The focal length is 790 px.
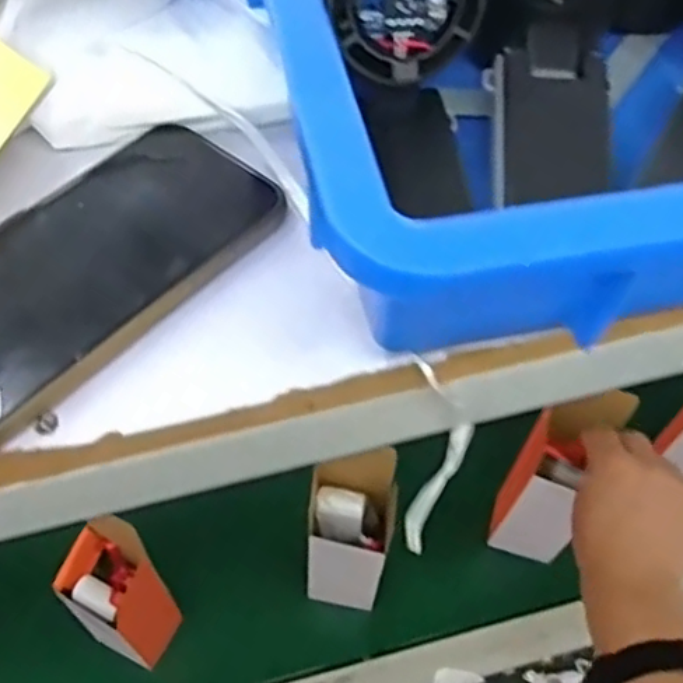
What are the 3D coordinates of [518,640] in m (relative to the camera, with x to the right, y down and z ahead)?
(0.169, 0.287, 0.761)

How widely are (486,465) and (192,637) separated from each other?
0.35 m

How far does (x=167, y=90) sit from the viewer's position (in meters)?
0.33

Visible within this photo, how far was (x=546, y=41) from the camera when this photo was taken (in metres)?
0.30

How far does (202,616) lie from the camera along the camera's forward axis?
2.607 ft

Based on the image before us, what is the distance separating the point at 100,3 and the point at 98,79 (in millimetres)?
37

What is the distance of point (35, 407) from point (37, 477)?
2.6 cm

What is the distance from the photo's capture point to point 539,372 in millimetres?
313

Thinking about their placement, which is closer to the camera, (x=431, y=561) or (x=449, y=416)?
(x=449, y=416)

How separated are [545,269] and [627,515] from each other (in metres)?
0.39

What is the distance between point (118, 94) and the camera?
0.33 m

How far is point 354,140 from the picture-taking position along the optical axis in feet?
0.72

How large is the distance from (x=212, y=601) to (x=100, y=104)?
1.925 feet

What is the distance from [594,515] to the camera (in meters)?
0.55

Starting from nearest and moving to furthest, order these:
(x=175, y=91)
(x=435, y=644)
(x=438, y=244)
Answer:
(x=438, y=244) < (x=175, y=91) < (x=435, y=644)

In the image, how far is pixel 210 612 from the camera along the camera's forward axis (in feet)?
2.61

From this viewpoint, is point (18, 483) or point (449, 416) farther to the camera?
point (449, 416)

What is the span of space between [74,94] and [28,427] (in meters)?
0.15

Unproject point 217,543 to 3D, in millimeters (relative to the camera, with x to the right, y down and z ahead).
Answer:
(-122, 199, 771)

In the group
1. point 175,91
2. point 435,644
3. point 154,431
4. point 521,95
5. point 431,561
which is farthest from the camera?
point 431,561

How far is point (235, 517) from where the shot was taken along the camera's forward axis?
766 millimetres

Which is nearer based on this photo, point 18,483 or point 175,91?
point 18,483

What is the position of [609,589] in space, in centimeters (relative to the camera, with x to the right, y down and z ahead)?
(17.6, 16.4, 52.7)
